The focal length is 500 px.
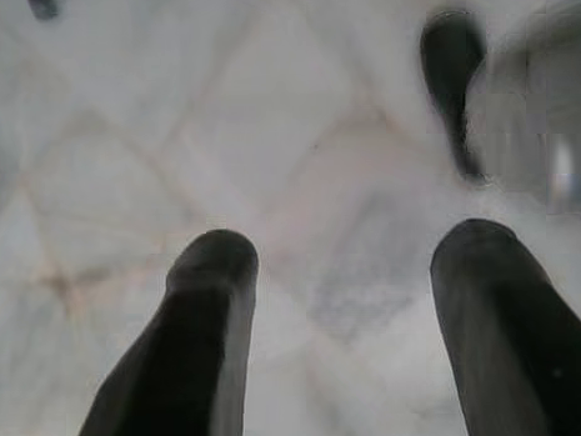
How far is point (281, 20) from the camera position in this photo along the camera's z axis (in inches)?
21.29

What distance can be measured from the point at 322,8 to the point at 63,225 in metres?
0.41

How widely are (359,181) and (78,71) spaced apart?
1.126ft

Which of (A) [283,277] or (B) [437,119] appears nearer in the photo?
(B) [437,119]

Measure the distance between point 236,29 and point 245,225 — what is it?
8.71 inches

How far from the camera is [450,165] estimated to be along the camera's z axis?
21.95 inches

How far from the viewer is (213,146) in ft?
1.92

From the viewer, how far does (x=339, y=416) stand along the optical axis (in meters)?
0.65

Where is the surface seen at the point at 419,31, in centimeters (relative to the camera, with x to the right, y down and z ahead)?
(13.6, -19.7, 52.8)

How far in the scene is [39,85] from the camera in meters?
0.58

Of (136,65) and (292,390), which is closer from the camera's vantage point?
(136,65)

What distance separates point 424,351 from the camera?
2.024 feet

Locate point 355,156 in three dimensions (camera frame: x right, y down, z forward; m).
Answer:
(0.074, -0.069, 0.568)

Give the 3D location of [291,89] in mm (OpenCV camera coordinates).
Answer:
(2, -142, 557)

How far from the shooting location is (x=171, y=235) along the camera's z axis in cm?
62.1

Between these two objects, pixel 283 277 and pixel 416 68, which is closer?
pixel 416 68

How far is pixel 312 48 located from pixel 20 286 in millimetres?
486

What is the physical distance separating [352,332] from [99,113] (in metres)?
0.40

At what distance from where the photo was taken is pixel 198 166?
1.941ft

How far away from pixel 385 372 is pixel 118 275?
36.6 cm

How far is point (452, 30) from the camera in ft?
1.71
